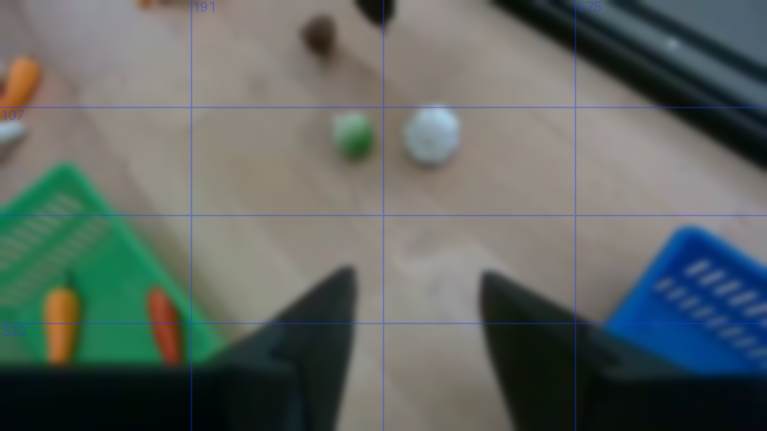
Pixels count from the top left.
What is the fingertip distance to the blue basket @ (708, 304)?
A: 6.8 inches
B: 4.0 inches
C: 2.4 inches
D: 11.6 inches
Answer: A
